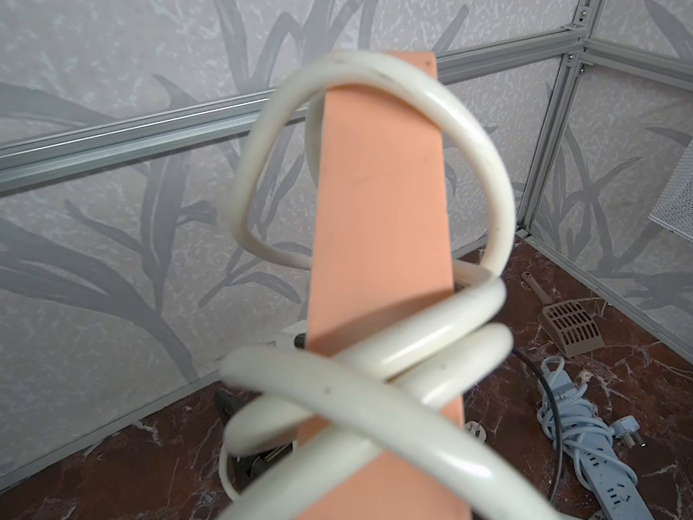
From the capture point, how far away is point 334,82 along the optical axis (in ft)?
0.309

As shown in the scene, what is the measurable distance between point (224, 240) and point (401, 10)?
1.259 feet

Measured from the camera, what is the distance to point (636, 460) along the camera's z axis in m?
0.468

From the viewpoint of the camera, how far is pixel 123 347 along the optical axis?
0.553 metres

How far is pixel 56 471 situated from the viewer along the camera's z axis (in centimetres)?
54.5

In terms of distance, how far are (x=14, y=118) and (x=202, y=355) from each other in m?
0.385

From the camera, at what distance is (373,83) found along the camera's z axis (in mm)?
92

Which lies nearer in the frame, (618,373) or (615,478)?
(615,478)

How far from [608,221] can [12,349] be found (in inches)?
39.59

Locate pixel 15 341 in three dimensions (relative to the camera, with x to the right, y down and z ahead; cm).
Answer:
(-39.5, 9.3, 47.6)

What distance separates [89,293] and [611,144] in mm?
893

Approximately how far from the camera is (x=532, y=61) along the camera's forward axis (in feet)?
2.029

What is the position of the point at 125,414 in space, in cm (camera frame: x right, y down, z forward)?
(-34.5, 23.0, 60.3)

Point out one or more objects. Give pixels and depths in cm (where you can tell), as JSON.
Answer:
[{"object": "white cord", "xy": [428, 349]}, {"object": "pale blue power strip", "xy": [611, 482], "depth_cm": 42.0}]

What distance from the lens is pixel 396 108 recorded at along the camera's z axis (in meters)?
0.090

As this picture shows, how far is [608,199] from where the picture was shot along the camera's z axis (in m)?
0.697

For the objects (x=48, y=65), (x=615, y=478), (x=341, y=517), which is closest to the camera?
(x=341, y=517)

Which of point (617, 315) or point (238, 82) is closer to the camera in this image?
point (238, 82)
